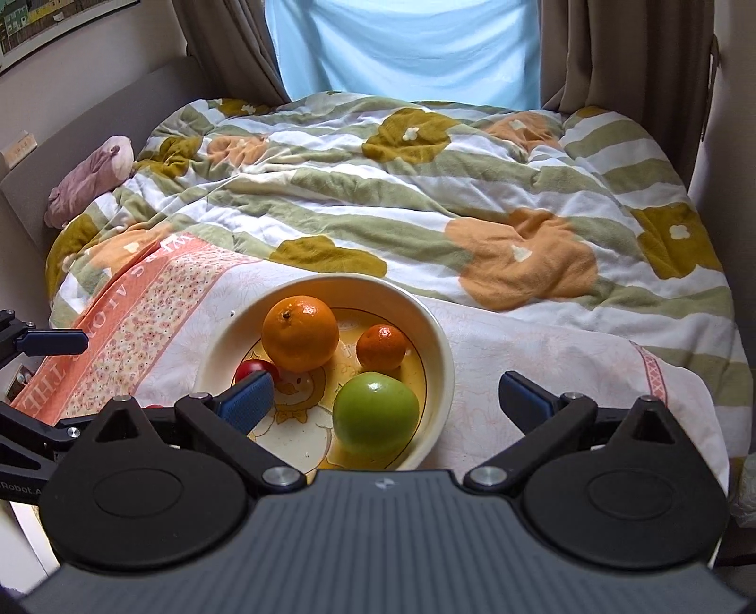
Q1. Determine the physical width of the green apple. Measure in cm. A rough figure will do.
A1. My estimate is 5 cm.

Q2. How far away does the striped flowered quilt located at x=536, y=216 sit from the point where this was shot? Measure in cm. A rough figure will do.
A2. Roughly 64 cm from the viewpoint.

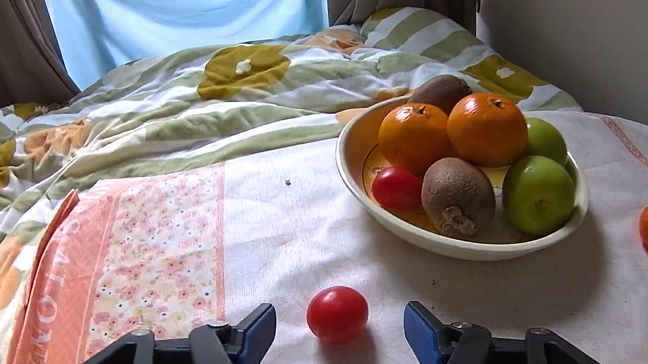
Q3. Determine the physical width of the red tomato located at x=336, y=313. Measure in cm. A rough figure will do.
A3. My estimate is 3 cm.

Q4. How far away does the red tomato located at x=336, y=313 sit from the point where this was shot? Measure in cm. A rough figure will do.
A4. Roughly 18 cm from the viewpoint.

